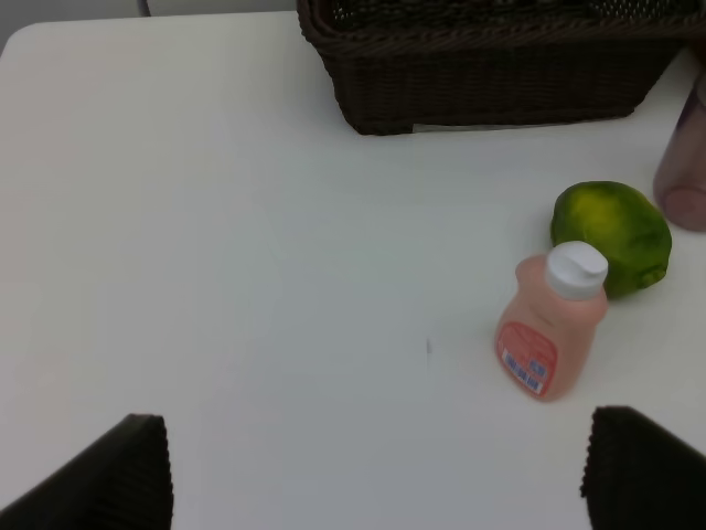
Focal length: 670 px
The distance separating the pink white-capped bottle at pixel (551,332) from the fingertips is 24.1 cm.
